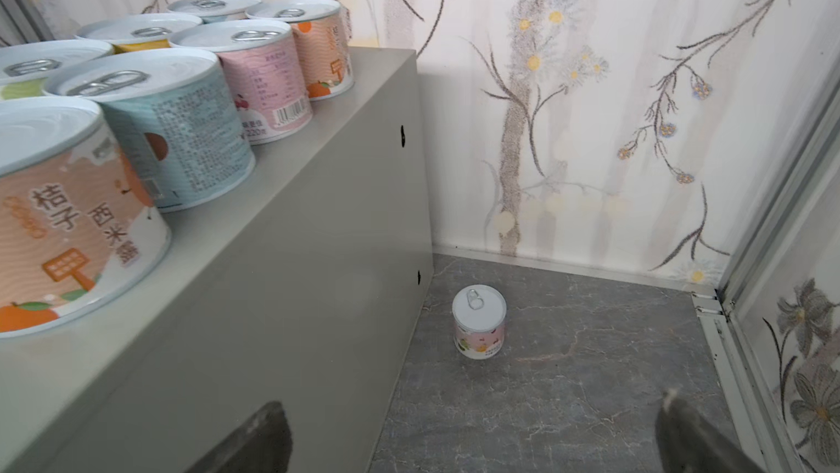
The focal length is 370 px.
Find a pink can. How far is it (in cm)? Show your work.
Position in the image: (479, 321)
Endpoints: (454, 321), (504, 321)
Span in the image = 504 - 454 = 50 px
Real span: about 6.8 cm
Distance = focal length * real span / span in the image = 370 * 6.8 / 50 = 50.3 cm
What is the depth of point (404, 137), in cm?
43.1
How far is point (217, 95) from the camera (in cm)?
20.4
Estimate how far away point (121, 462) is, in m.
0.14
